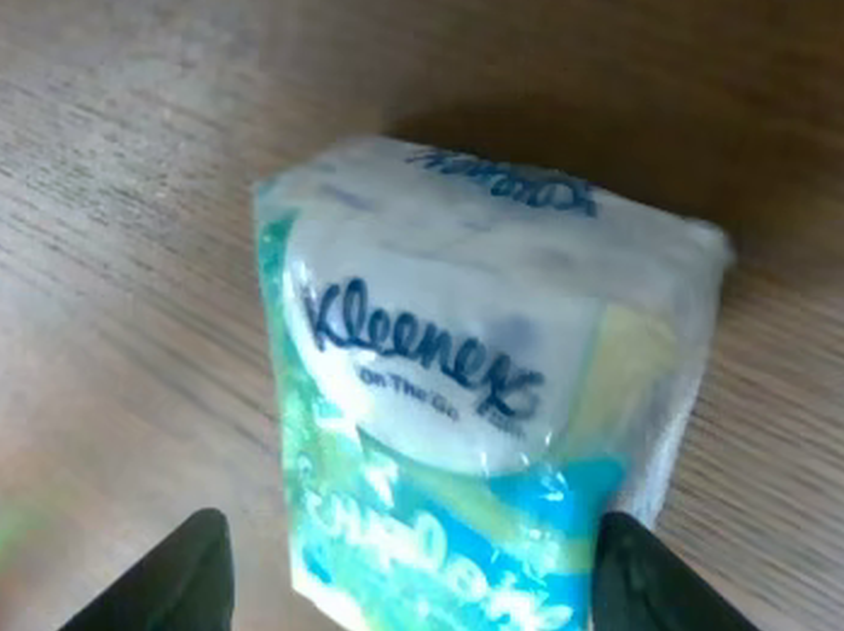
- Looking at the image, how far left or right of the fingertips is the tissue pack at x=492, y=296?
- 0.9 cm to the right
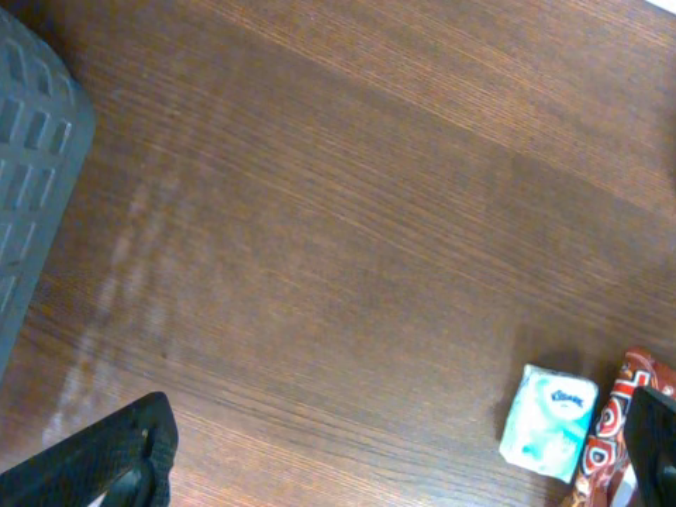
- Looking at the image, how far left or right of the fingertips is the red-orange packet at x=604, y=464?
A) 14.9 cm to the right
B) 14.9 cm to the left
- A
